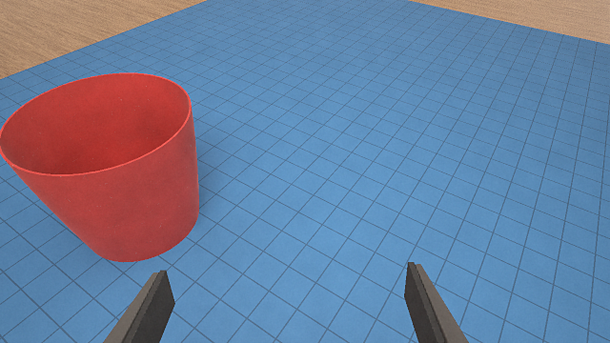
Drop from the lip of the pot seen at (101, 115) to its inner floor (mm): 110
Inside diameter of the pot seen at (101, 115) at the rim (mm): 129
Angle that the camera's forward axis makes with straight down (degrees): 47
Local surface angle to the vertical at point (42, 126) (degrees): 6
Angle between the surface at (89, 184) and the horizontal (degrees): 86
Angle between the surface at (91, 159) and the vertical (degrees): 8
